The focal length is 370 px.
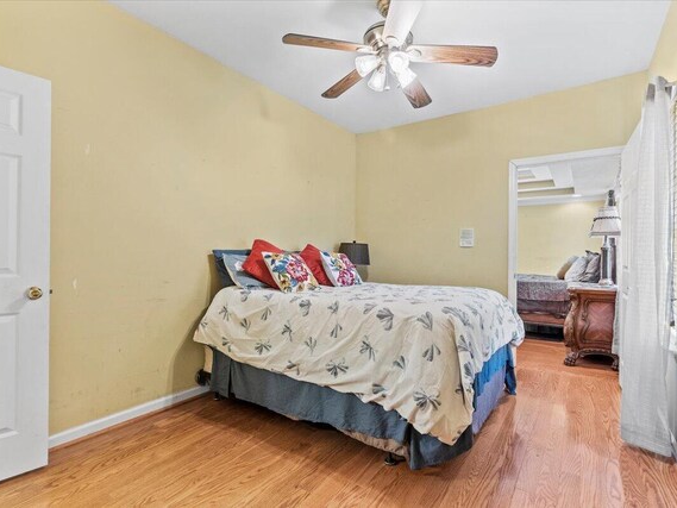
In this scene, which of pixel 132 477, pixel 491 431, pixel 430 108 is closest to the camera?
pixel 132 477

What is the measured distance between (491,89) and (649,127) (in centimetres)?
151

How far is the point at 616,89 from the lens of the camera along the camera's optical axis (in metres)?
2.98

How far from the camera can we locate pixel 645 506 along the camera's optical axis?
1542 mm

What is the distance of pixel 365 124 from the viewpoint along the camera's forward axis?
4.22 metres

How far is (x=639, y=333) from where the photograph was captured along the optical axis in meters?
1.98

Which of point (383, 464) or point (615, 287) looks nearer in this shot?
point (383, 464)

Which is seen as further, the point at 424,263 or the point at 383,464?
the point at 424,263

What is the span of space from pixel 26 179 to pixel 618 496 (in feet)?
10.5

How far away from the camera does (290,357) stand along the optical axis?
88.6 inches

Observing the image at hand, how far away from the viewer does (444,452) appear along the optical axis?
5.73 ft

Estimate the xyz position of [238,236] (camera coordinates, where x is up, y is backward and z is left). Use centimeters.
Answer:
(15, -316, 84)

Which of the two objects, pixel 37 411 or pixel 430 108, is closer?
pixel 37 411

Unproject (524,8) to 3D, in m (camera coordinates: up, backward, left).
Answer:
(1.51, -2.21, -1.15)

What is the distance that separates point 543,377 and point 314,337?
230 centimetres

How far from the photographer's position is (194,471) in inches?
74.0

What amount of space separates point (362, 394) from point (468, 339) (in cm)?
62

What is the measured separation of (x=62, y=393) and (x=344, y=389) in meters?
1.59

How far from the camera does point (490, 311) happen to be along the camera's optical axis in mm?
2275

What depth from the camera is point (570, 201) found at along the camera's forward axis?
7.18m

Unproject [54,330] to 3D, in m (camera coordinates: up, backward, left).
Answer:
(-0.42, -2.10, 1.56)

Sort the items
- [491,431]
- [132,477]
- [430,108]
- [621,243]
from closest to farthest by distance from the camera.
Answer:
[132,477], [491,431], [621,243], [430,108]

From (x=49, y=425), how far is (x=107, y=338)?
1.68 feet
